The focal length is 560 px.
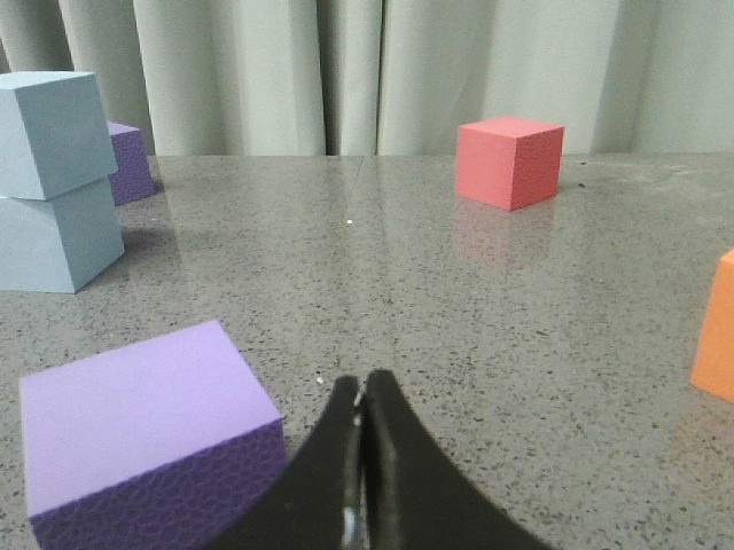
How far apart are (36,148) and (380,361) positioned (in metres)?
0.219

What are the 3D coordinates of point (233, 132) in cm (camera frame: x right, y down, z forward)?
(-15.0, -14.9, 65.5)

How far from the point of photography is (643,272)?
35.4cm

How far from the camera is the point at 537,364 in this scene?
26.9cm

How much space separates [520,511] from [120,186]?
1.393 ft

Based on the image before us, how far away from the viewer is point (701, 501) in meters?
0.197

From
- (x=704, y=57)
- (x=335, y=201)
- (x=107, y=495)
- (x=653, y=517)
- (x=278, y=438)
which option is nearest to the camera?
(x=107, y=495)

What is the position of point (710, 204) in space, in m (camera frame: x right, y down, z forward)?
(0.279, -0.046, 0.458)

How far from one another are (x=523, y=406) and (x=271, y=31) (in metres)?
0.478

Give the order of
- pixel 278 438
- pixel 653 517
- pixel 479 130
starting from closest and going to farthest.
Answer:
pixel 278 438 → pixel 653 517 → pixel 479 130

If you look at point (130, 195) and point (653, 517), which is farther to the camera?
point (130, 195)

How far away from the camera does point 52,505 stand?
0.128 meters

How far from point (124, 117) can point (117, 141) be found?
0.207 m

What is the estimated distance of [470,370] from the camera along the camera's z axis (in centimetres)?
26.6

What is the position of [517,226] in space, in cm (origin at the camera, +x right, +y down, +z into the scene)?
(11.6, -2.7, 42.5)

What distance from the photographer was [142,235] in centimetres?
42.9

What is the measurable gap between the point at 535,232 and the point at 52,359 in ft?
1.045

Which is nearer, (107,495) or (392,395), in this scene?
(392,395)

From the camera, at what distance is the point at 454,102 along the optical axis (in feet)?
2.022

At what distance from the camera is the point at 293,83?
59.8cm

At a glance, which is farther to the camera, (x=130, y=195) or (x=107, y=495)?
(x=130, y=195)

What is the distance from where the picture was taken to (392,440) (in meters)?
0.085

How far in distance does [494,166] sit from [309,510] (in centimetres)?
41.6
